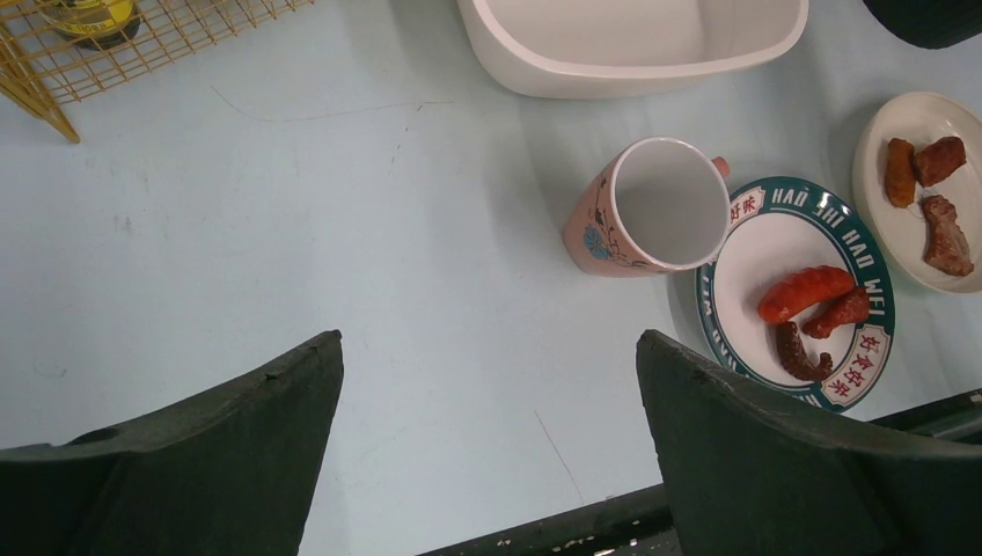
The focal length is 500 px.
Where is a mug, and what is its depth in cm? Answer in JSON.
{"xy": [649, 220], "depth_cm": 36.5}
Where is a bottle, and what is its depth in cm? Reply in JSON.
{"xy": [93, 23], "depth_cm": 26.4}
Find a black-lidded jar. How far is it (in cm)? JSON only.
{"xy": [932, 23], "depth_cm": 49.1}
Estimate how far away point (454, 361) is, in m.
0.348
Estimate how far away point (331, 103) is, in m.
0.352
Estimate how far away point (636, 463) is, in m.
0.373
